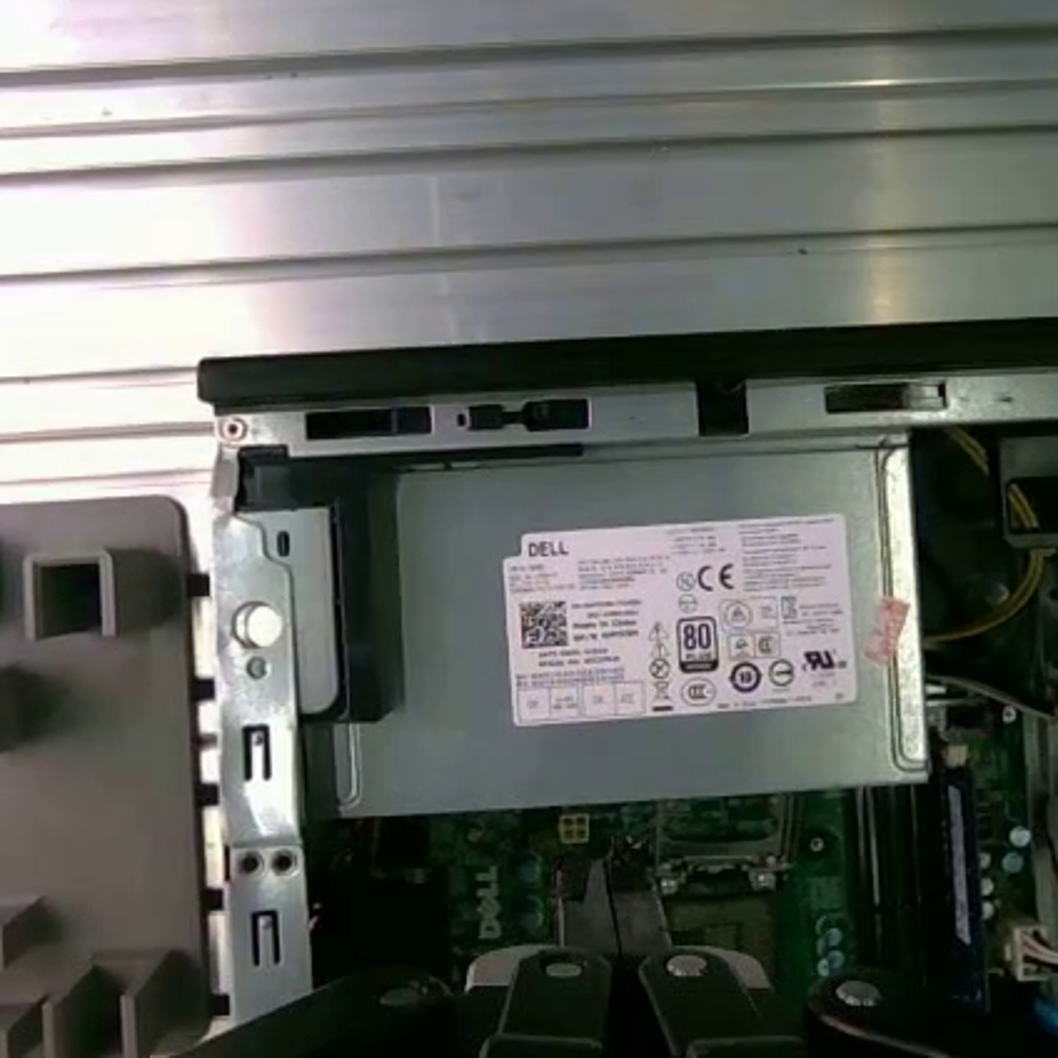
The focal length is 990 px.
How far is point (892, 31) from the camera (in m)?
0.390
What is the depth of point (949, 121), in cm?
38.9
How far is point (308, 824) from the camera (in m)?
0.210
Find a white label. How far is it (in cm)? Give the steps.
Location: (689, 620)
Edge pixels: (507, 631), (848, 609)
Size in pixels = √((848 - 507)² + (631 - 609)²) = 342 px
Physical size ≈ 7.7 cm
Distance = focal length · physical size / size in pixels = 990 · 7.7 / 342 = 22.3 cm
